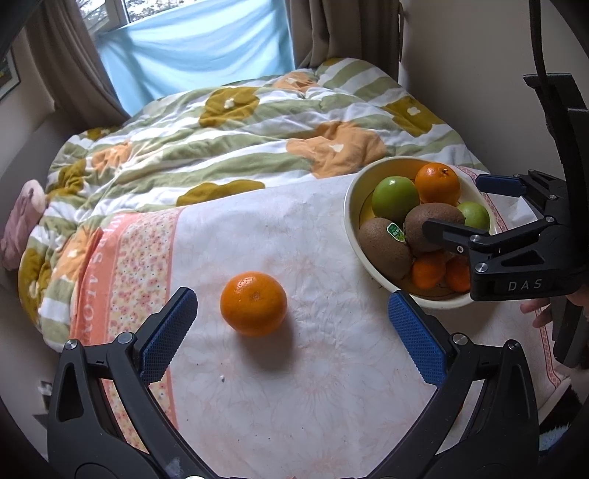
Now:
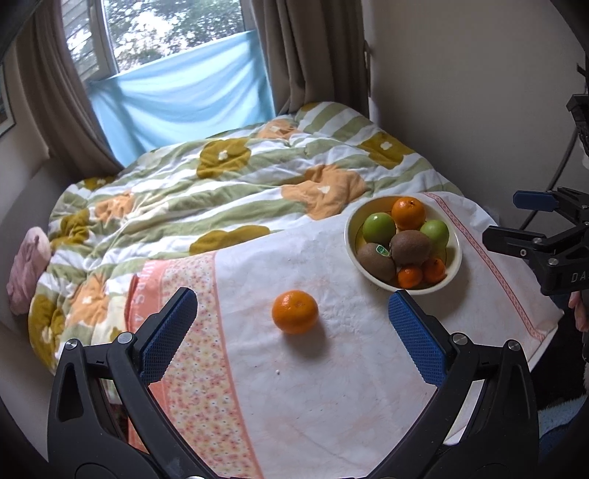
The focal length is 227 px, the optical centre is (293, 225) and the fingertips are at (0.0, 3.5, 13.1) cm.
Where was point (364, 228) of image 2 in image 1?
[375, 196]
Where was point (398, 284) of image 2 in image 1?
[412, 284]
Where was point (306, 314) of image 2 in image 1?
[265, 311]
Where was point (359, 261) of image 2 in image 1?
[359, 242]
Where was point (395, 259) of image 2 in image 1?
[413, 245]
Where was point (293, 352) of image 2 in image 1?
[246, 357]
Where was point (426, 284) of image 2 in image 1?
[450, 291]
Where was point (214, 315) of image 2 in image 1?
[162, 287]
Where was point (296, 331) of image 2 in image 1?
[249, 332]
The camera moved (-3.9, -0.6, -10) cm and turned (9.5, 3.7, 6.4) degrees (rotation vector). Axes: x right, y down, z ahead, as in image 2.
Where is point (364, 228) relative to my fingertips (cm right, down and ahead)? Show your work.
Same point in image 1: (375, 196)
Lens distortion: small
With the camera's turn undone = (375, 196) rotated by (-9.5, -3.7, -6.4) degrees = (357, 226)
Disparity in x = 357 - 364 = -7 px, too small to triangulate
Estimated depth: about 33.4 cm
Right of the camera: about 10.9 cm
Down from the camera: about 0.6 cm
From the fingertips = (right, down, depth) - fingertips = (10.9, 0.6, 33.4) - (0.0, 3.5, 13.1) = (10.9, -2.9, 20.3) cm
Is that point where the fingertips would close? no
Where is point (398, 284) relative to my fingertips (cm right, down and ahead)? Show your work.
Same point in image 1: (412, 284)
Lens distortion: significant, but it mostly cancels in the depth
With the camera's turn undone = (412, 284) rotated by (-9.5, -3.7, -6.4) degrees = (408, 310)
Disparity in y = 310 - 284 = 26 px
Pixels from centre = 310 - 225 = 85 px
Depth = (focal length * move down - pixels from centre * move ahead) / disparity = (227 * (-0.6) - 85 * (-10)) / 26 = (-136.2 - (-850)) / 26 = 713.8 / 26 = 27.5 cm
Right of the camera: about 14.1 cm
Down from the camera: about 8.0 cm
From the fingertips = (right, down, depth) - fingertips = (14.1, 8.0, 27.5) - (0.0, 3.5, 13.1) = (14.1, 4.5, 14.4) cm
Is that point where the fingertips would close? no
